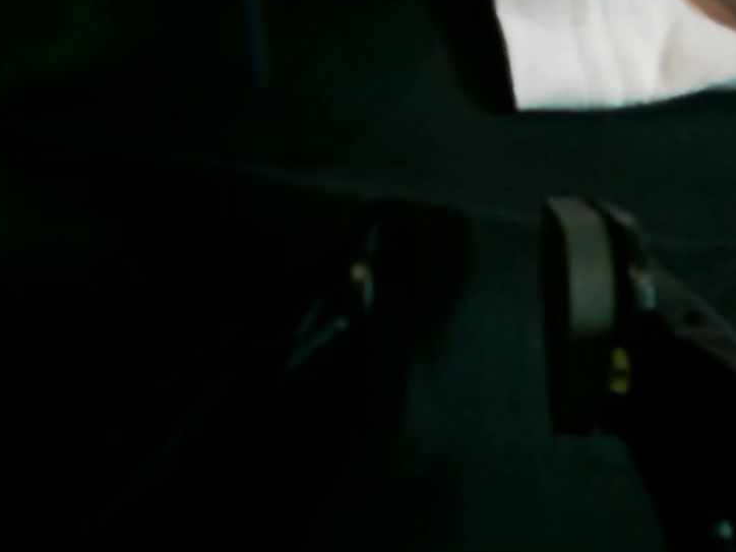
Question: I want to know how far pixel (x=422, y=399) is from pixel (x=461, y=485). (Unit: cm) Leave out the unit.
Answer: 2.3

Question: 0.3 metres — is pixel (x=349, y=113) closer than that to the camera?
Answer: yep

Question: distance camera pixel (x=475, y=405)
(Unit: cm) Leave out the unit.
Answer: 13.8

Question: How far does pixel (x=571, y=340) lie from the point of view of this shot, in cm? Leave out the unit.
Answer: 8.3

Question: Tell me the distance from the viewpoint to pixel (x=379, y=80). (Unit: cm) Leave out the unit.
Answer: 15.1

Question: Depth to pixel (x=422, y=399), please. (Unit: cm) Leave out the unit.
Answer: 14.2

